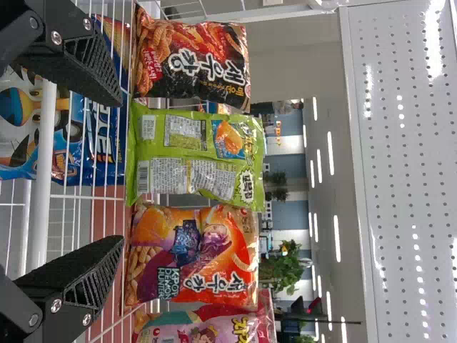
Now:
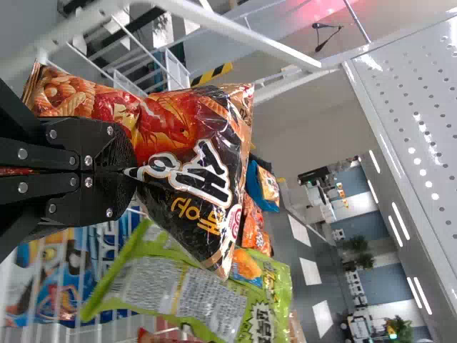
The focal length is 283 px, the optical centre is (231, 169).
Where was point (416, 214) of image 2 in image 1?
[357, 146]
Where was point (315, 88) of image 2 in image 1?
[290, 21]
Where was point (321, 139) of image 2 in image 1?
[280, 74]
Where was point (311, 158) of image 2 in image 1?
[265, 90]
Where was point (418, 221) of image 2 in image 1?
[356, 151]
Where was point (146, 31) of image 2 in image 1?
out of view
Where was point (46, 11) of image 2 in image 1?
out of view
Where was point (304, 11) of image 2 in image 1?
out of view
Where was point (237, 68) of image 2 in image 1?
out of view
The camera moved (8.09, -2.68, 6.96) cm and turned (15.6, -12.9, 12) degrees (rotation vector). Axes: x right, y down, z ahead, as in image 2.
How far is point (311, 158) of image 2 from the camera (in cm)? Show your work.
Same point in image 1: (265, 90)
Lens distortion: small
Corrected for the turn = (265, 90) rotated by (-15.6, 12.9, -12) degrees = (320, 155)
Parallax in x = 320 - 311 = 9 px, too small to triangulate
Depth by eye ~ 201.9 cm
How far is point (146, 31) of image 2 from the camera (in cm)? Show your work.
Same point in image 1: out of view, so can't triangulate
Depth by eye ~ 271.7 cm
